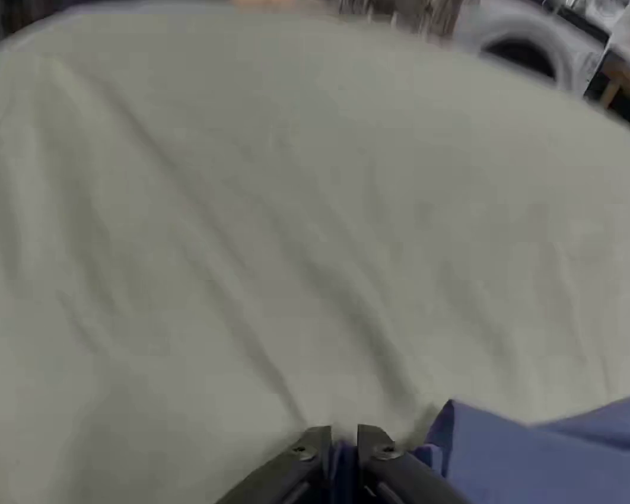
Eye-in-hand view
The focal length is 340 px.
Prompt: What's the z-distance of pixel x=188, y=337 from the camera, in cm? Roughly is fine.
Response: 13 cm from the camera.

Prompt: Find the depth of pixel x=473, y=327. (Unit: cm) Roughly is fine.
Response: It's about 15 cm away.

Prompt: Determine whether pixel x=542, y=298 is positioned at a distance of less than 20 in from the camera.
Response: Yes.

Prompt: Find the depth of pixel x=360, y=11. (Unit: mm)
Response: I'd estimate 1287 mm.

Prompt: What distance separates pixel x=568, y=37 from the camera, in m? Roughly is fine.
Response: Somewhere near 0.81 m.

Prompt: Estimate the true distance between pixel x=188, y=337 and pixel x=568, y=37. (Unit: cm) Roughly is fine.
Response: They're about 141 cm apart.

